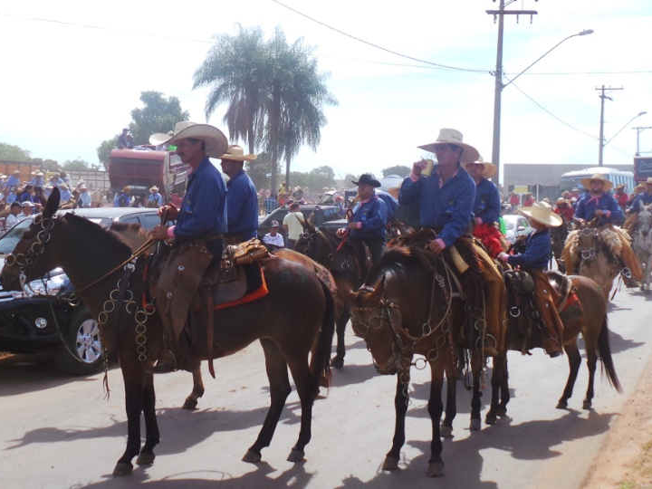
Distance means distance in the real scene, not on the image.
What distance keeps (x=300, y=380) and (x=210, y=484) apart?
3.74 ft

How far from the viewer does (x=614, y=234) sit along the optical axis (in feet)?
40.1

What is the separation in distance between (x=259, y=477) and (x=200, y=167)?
101 inches

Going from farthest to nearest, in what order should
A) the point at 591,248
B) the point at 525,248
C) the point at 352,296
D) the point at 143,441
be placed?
the point at 591,248 > the point at 525,248 > the point at 143,441 > the point at 352,296

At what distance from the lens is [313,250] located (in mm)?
10563

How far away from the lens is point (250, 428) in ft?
23.7

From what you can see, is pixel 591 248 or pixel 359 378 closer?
pixel 359 378

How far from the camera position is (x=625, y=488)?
5378 millimetres

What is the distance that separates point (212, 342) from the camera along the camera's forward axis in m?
6.20

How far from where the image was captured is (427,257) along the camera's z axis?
20.3 ft

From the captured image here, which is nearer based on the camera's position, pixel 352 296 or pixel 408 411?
pixel 352 296

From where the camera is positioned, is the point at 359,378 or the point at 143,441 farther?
the point at 359,378

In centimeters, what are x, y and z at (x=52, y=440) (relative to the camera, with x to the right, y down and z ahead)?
(-246, 177, 687)

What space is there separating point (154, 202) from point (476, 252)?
18.9 metres

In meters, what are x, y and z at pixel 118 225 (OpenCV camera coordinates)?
(-1.84, -0.17, 6.72)

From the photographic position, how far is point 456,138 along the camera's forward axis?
22.2ft

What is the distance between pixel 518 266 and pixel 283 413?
2.94m

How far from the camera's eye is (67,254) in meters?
6.43

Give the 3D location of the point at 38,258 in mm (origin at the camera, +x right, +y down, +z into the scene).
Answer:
(-2417, 118, 6424)

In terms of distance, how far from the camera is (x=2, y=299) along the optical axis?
890cm

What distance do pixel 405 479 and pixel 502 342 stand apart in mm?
1709

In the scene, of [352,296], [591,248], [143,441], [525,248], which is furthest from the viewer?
[591,248]

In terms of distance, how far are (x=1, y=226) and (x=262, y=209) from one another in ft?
65.9
